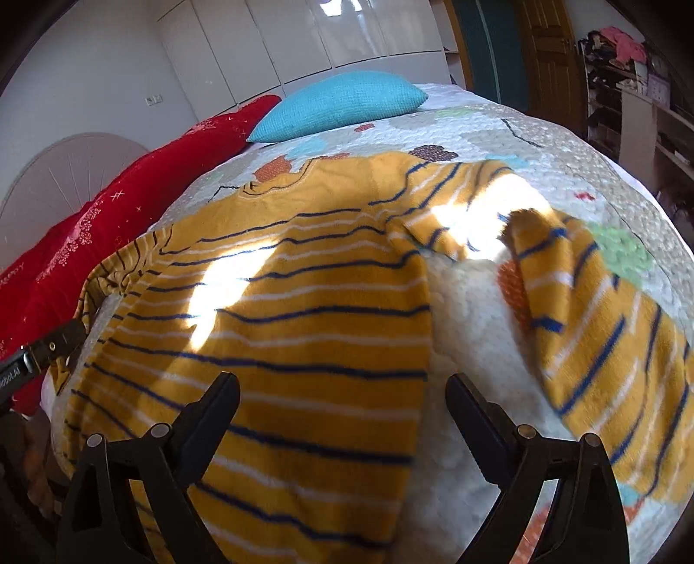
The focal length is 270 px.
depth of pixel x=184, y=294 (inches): 9.7
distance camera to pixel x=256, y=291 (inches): 8.1
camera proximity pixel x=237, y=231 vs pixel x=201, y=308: pixel x=201, y=308
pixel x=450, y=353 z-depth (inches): 5.2
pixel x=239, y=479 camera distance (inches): 4.2
